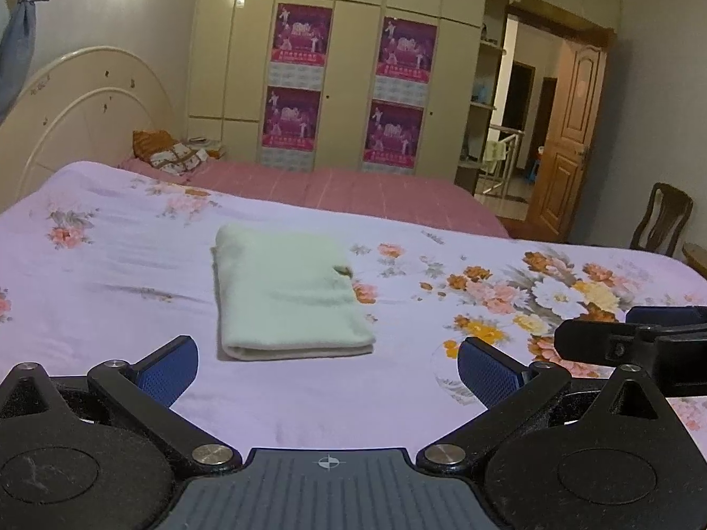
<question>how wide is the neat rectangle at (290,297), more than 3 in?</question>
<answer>Yes.</answer>
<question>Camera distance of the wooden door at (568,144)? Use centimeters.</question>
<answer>~299 cm.</answer>
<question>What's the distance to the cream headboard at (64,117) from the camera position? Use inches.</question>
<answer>~49 in.</answer>
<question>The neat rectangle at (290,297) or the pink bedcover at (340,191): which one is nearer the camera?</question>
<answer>The neat rectangle.</answer>
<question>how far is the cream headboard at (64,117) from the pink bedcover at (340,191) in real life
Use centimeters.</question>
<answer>~133 cm.</answer>
